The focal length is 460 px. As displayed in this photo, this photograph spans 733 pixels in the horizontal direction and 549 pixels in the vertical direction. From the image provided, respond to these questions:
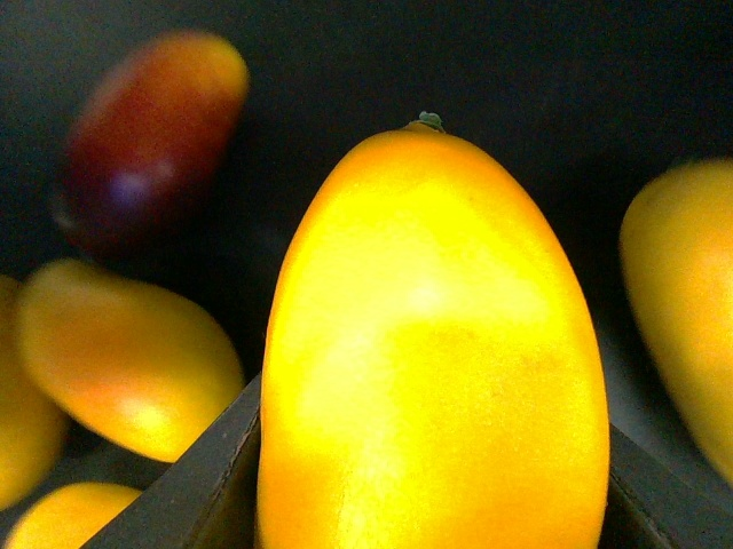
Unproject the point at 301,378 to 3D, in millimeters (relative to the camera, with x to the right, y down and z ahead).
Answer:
(-9, 14, 64)

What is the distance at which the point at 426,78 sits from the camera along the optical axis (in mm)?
231

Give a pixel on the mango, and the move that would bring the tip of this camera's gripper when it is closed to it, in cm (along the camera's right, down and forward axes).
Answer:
(426,321), offset (0.0, -1.7, -3.8)

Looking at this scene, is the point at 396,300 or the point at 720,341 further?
the point at 720,341

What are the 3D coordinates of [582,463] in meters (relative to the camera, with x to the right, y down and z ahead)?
(0.030, 0.025, 0.062)

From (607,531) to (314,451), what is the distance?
47 millimetres

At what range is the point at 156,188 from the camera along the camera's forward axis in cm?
18.8

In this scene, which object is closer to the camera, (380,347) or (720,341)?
(380,347)

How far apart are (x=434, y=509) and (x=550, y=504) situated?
1.6cm

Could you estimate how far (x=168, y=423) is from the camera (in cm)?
14.7

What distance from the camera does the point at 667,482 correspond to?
6.5cm

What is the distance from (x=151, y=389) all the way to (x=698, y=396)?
0.555 ft

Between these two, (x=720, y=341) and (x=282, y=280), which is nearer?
(x=282, y=280)

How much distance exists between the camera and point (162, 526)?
5.8 centimetres

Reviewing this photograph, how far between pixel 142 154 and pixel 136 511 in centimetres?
16.2

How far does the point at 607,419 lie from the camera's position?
67 millimetres

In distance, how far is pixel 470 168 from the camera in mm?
71

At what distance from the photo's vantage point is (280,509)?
0.063 meters
